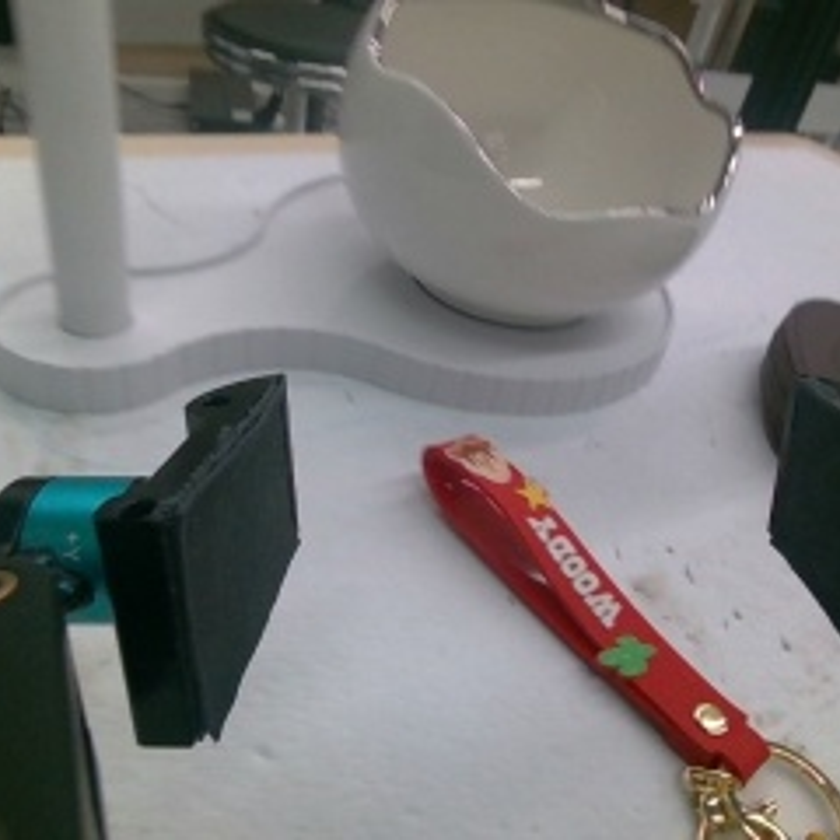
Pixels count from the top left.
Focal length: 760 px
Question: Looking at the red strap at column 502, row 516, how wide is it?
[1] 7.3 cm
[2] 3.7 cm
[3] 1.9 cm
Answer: 3

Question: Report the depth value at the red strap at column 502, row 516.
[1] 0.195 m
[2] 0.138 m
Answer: 1

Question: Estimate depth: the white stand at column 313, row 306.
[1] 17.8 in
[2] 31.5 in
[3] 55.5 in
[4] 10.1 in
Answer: 4

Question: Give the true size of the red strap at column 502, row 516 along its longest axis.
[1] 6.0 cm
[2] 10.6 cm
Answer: 2

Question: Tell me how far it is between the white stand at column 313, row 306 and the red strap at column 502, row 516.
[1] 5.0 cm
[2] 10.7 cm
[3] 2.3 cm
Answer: 2

